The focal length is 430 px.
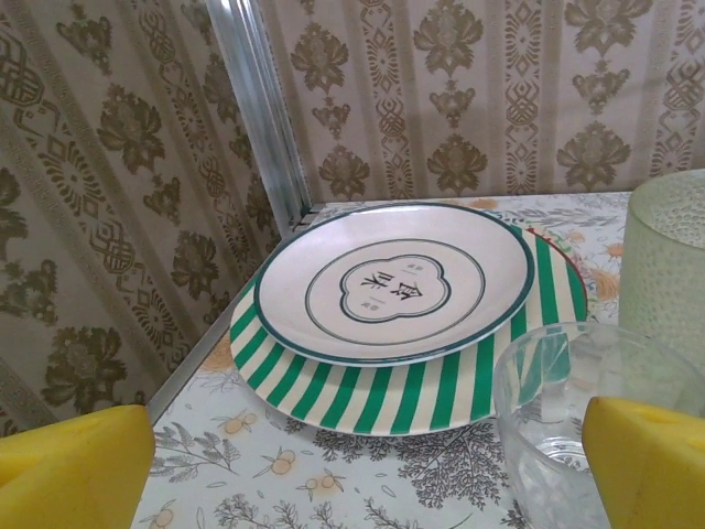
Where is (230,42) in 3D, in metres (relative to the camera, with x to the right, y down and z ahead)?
(-0.136, -0.241, 0.461)

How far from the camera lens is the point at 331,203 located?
52.8 centimetres

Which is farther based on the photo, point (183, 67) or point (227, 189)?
point (227, 189)

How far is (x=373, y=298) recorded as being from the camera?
315mm

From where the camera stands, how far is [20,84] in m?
0.279

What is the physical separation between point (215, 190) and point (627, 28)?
0.424 m

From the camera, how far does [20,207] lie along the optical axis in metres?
0.279

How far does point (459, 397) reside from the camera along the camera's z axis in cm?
23.4

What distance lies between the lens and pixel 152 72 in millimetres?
378

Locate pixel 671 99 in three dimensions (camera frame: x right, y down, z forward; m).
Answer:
(0.298, -0.156, 0.402)

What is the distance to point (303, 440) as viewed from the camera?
0.834ft

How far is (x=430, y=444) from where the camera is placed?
0.236 metres

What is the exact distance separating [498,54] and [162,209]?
1.177 ft

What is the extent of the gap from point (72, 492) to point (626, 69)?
0.498 metres

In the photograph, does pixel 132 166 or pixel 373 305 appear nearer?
pixel 373 305

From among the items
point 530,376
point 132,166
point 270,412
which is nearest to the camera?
point 530,376

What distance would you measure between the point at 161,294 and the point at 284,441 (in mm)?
207

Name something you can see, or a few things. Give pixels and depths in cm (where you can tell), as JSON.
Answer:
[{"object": "green-striped plate", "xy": [419, 391], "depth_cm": 24.4}, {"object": "clear tumbler", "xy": [561, 387]}, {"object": "white plate", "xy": [393, 282], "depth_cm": 32.6}]
